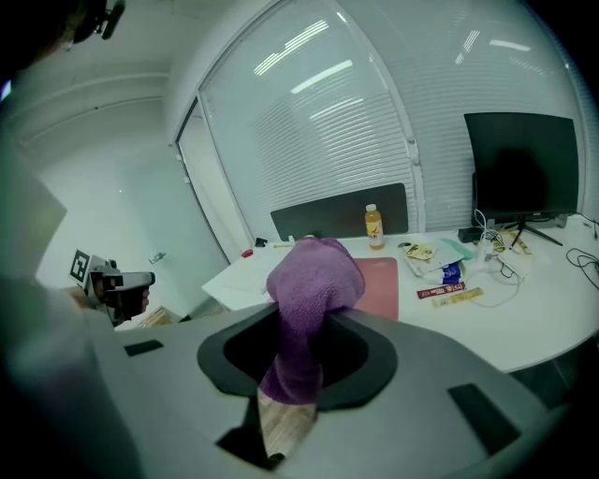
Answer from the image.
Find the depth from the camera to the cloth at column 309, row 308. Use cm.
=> It's roughly 8.9 cm from the lens.
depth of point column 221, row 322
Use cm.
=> 6.7 cm from the camera.
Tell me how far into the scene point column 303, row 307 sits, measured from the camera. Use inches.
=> Depth: 3.6 in.
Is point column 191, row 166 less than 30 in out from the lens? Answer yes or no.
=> No.
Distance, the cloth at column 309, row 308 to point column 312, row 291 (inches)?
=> That's roughly 0.5 in.
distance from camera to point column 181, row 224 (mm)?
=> 1499 mm or so.
